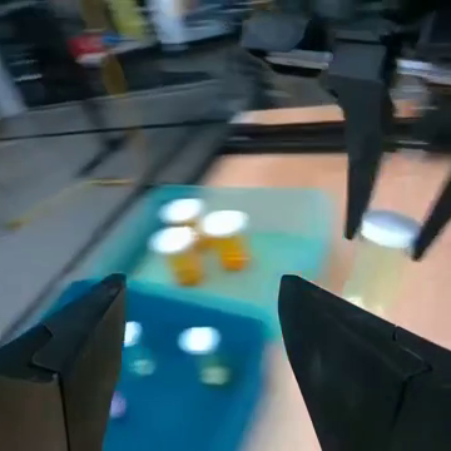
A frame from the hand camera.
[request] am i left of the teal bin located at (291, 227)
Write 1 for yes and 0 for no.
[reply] 1
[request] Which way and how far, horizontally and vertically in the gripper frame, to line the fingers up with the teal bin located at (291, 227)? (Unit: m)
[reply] Move 0.150 m to the right and 0.120 m down.
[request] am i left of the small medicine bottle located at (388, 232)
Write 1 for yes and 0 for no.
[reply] 1
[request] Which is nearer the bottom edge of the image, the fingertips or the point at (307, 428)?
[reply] The point at (307, 428) is nearer the bottom of the image than the fingertips.
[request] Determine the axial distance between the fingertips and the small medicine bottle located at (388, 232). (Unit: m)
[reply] About 0.082 m along the axis.
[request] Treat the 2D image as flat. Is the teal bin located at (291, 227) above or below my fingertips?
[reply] The teal bin located at (291, 227) appears above the fingertips in the 2D image.
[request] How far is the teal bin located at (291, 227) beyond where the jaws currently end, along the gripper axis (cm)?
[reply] 39.6 cm.
